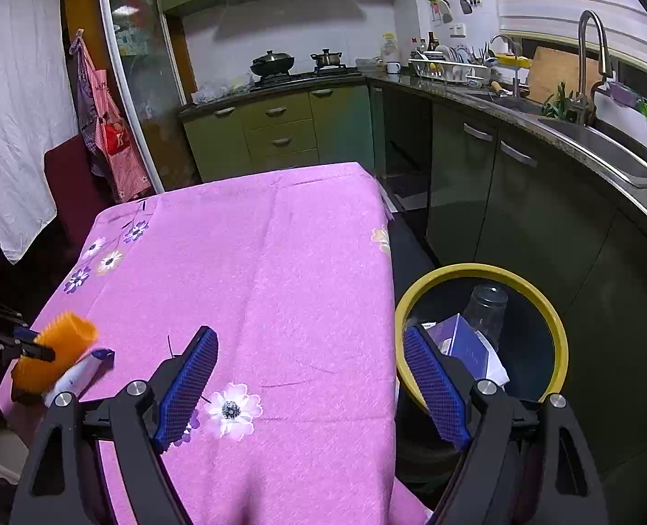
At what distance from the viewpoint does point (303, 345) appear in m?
0.246

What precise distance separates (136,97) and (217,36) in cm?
107.8

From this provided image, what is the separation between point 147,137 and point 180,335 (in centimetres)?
137.5

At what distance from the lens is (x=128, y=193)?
1153 millimetres

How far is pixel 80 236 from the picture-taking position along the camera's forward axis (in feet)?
3.273

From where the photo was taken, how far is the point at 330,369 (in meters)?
0.225

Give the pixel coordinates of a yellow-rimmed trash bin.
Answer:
(556,318)

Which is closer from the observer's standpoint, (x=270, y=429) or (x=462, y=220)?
(x=270, y=429)

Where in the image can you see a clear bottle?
[486, 314]

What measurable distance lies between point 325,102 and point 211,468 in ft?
6.120

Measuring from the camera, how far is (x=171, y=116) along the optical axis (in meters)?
1.420

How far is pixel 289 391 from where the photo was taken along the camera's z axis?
0.696ft

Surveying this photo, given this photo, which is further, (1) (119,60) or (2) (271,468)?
(1) (119,60)

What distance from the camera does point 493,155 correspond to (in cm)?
63.2

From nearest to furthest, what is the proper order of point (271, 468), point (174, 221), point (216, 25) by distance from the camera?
point (271, 468) < point (174, 221) < point (216, 25)

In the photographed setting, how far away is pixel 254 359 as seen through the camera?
0.238m

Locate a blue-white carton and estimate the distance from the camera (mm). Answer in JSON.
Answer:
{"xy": [465, 346], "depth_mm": 269}

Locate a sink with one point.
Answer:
[602, 141]

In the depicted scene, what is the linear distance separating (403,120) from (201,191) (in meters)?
1.099

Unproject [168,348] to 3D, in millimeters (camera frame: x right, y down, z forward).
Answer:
(-161, 91, 252)

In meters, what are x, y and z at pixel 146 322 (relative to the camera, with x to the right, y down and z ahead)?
(-0.209, 0.073, 0.281)
